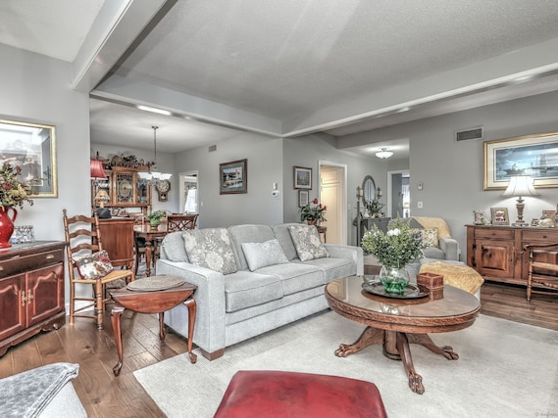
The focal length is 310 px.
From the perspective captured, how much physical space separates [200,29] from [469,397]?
3.35 metres

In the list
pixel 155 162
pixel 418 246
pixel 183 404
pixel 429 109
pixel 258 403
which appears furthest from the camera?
pixel 155 162

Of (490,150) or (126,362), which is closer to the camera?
(126,362)

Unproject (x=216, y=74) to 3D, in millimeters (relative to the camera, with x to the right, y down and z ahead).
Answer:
(-748, -1595, 3641)

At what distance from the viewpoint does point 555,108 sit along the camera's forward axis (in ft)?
13.8

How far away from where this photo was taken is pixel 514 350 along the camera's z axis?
2399 mm

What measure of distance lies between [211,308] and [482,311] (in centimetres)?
286

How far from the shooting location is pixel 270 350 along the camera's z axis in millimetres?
2398

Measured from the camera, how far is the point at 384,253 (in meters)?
2.22

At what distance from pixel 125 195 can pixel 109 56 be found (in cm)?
521

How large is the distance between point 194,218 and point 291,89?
2.55 m

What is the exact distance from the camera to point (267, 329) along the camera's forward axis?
2.64 meters

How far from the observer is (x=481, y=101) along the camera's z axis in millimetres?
4580

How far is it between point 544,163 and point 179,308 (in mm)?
5016

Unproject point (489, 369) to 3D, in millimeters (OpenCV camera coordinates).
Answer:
(1438, 1099, 2135)

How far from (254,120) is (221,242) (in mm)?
2869

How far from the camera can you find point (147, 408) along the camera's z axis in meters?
1.72

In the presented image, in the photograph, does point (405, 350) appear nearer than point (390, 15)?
Yes

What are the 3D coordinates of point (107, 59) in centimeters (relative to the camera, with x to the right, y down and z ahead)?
(-146, -127, 258)

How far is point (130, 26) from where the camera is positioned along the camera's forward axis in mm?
2105

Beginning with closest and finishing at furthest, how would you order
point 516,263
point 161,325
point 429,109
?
point 161,325 → point 516,263 → point 429,109

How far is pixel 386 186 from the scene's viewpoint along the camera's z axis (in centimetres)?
869

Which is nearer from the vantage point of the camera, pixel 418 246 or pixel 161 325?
pixel 418 246
